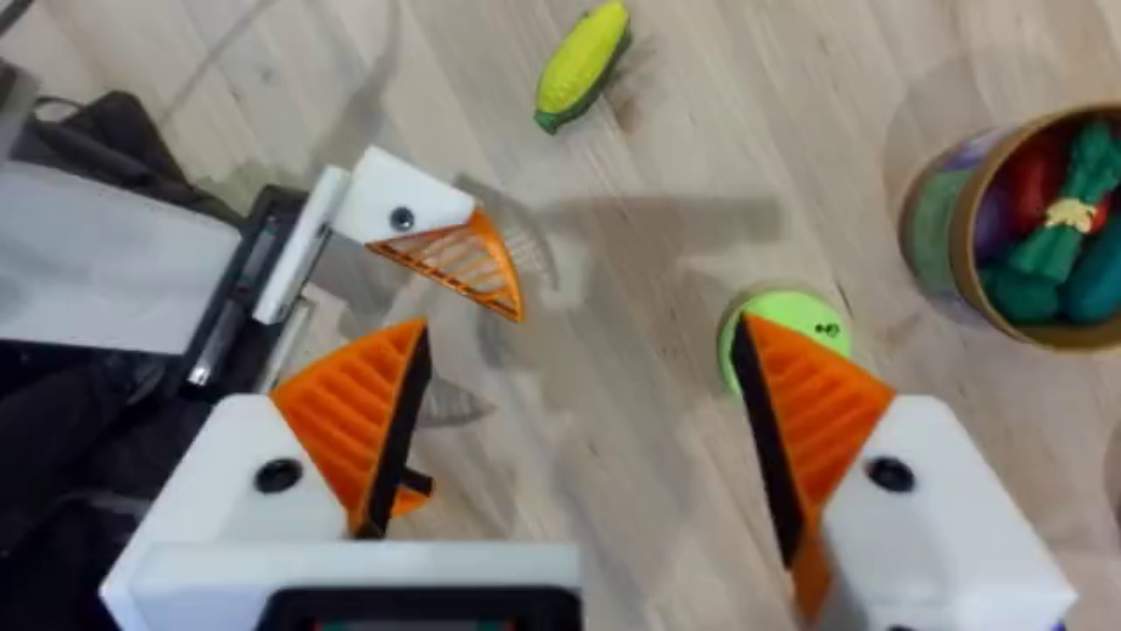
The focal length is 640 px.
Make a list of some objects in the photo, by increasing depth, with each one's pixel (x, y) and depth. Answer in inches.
green toy vegetable bundle: [1044, 276]; 14.1 in
red toy vegetable: [1034, 177]; 15.0 in
dark green toy vegetable: [1020, 298]; 15.1 in
cardboard cylinder container: [939, 219]; 15.3 in
purple toy vegetable: [994, 228]; 15.3 in
yellow toy corn: [577, 72]; 16.1 in
light green round object: [804, 312]; 17.3 in

